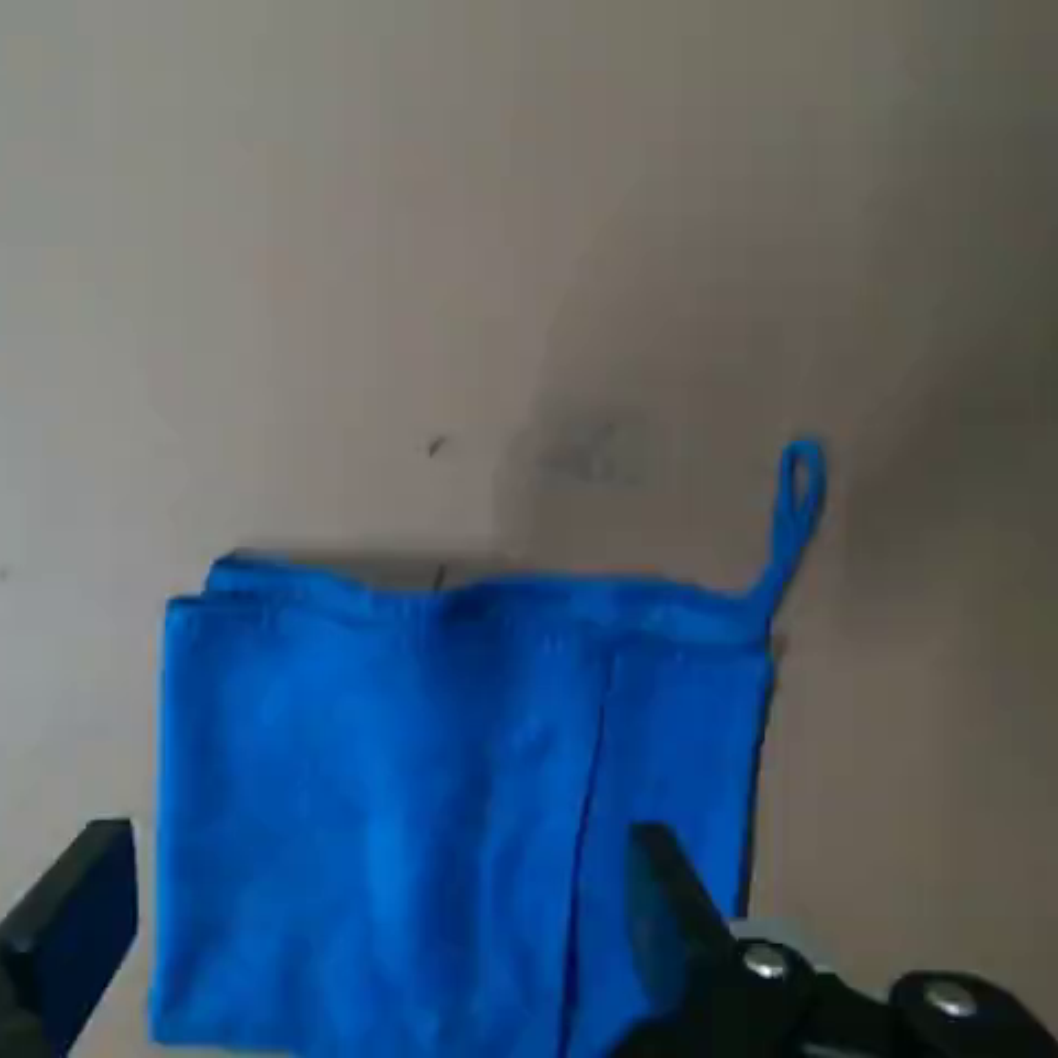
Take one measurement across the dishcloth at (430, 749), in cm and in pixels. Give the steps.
Real size ≈ 16.9 cm
Opposite edges: (157, 749), (759, 749)
Size in pixels = 759 − 157 = 602 px
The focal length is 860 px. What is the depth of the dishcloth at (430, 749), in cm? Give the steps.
Distance from the camera = focal length × real size ÷ size in pixels = 860 × 16.9 ÷ 602 = 24.1 cm
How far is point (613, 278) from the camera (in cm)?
22.2
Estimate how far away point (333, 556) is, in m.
0.23
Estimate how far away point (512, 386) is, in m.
0.23
